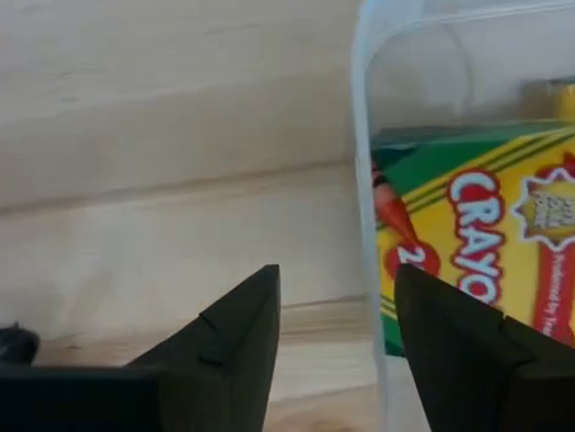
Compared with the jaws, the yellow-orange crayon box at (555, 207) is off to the right.
